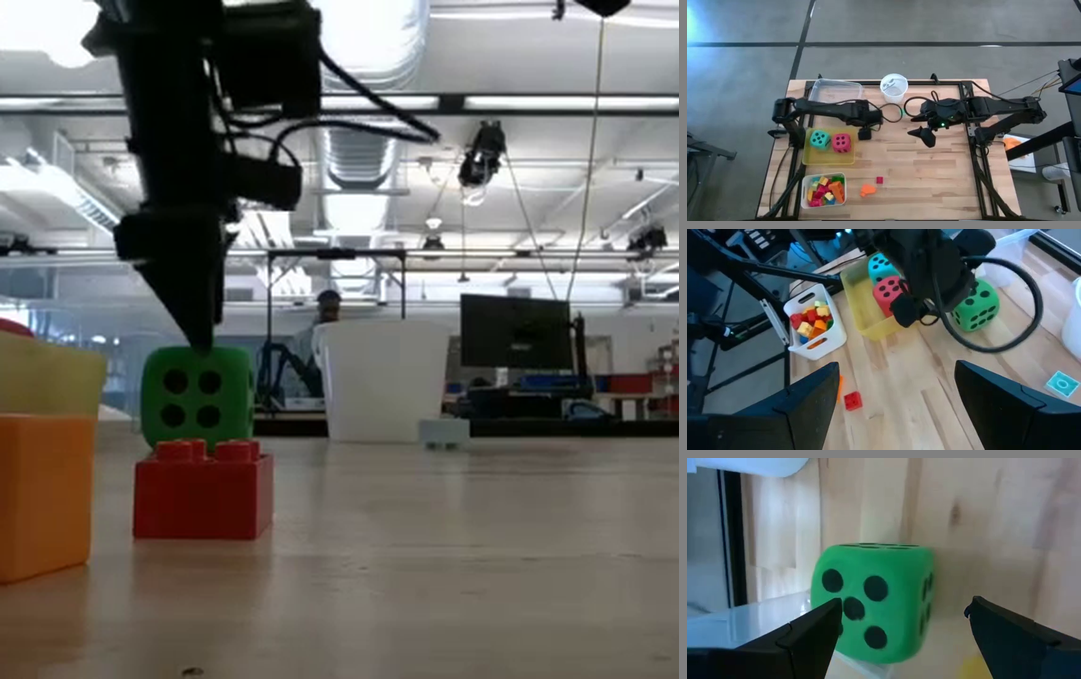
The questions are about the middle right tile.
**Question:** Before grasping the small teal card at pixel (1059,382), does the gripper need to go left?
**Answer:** No

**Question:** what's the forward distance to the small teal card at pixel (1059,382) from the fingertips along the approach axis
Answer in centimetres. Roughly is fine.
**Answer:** The small teal card at pixel (1059,382) is 18 cm ahead.

